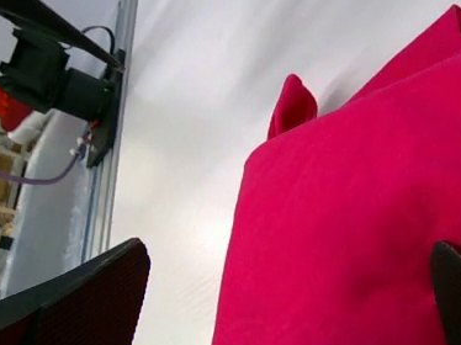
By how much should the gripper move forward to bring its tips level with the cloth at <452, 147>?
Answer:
about 0.025 m
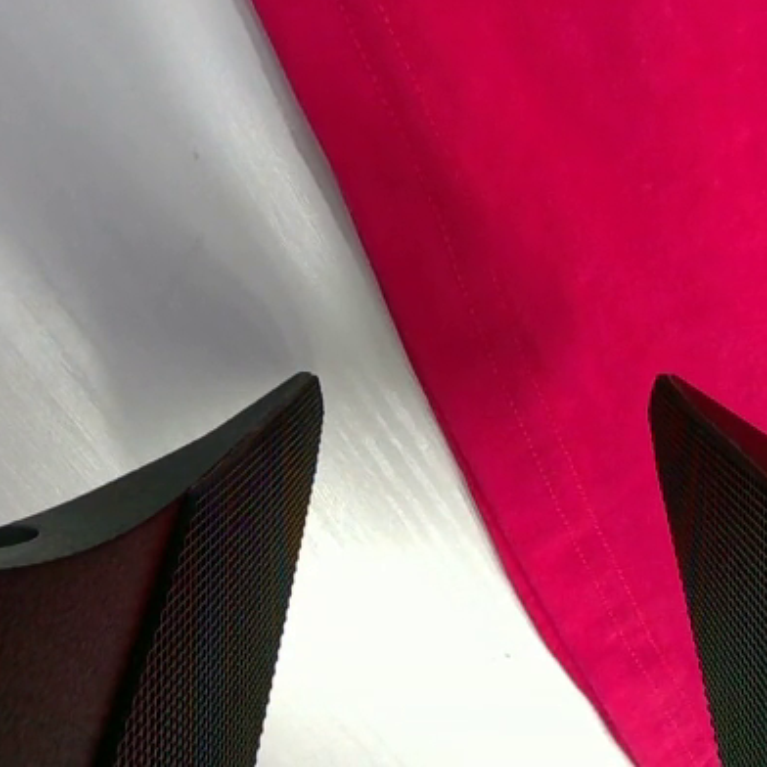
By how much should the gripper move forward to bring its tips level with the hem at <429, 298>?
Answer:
about 0.021 m
